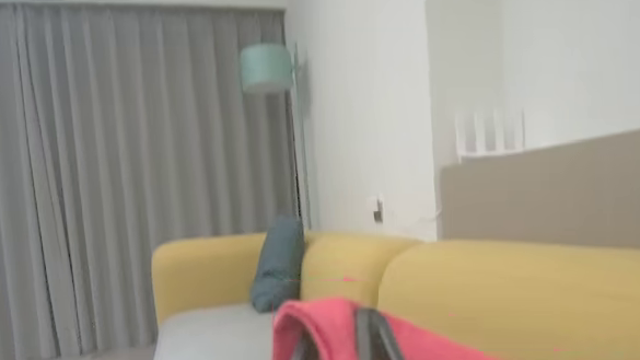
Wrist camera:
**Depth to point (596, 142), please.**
around 1.08 meters

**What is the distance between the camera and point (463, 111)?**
around 1.72 meters

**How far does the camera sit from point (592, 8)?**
around 1.46 meters

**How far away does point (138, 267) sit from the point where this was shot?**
around 3.37 meters

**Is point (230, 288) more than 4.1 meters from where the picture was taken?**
no

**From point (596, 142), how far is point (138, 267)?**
around 2.92 meters

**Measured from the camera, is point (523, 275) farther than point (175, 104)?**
no

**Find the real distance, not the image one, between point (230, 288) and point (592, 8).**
around 1.82 meters

